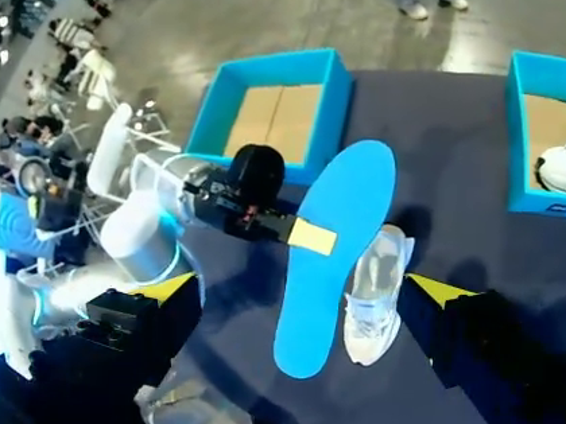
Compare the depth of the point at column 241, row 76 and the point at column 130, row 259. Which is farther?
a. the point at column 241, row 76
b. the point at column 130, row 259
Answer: a. the point at column 241, row 76
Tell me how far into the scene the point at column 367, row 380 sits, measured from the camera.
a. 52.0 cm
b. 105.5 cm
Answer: a. 52.0 cm
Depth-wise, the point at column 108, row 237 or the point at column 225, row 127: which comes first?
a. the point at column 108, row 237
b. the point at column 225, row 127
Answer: a. the point at column 108, row 237
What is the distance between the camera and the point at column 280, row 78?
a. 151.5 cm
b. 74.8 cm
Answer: b. 74.8 cm
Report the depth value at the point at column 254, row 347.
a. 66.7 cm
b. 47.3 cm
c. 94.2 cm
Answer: a. 66.7 cm
